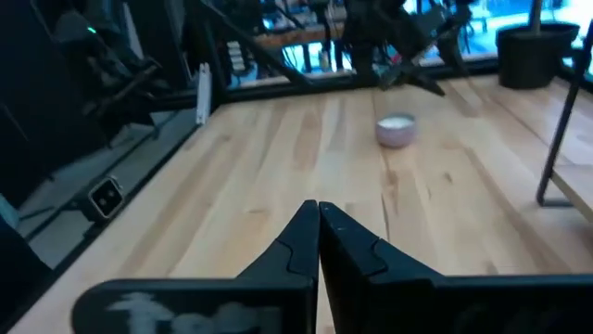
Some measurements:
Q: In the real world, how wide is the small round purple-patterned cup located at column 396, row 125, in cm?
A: Looks like 5.9 centimeters.
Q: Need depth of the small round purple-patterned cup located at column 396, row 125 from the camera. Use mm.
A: Roughly 447 millimeters from the viewpoint.
